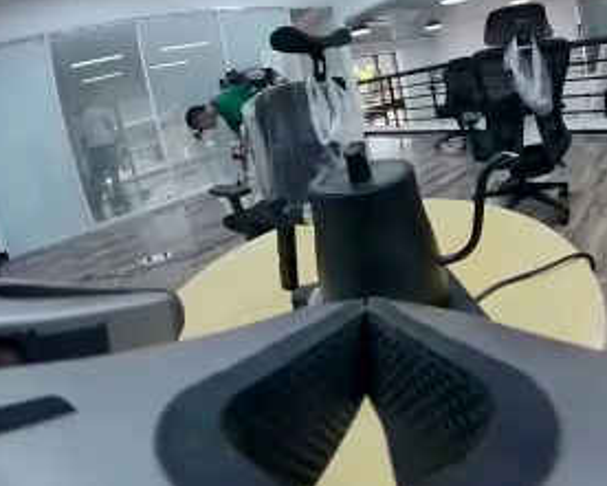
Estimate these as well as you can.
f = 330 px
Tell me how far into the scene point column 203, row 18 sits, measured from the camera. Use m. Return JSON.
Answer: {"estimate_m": 3.72}
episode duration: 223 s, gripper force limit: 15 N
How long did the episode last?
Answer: 223 s
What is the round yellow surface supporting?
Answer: A black kettle-like container with a thin curved handle is sitting on it.
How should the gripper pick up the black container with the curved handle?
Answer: Grip it firmly by the handle and keep it upright in case there's liquid inside.
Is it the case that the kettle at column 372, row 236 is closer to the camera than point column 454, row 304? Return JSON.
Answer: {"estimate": true}
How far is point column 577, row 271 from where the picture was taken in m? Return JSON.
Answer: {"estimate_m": 0.33}
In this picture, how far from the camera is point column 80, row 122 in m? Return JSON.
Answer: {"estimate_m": 3.58}
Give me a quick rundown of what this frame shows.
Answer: A gripper faces a black kettle-like container on a round yellow table in an office with mesh chairs, glass walls and a person in green bending over in the background.
